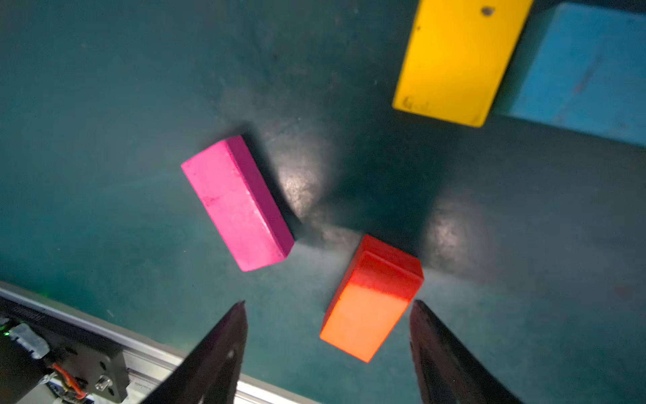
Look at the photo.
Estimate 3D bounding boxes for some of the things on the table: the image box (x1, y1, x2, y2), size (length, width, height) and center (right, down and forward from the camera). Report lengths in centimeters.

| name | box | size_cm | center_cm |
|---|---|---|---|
| pink block | [182, 136, 294, 272] | [5.9, 3.0, 1.6] | [-3.9, 0.1, 11.5] |

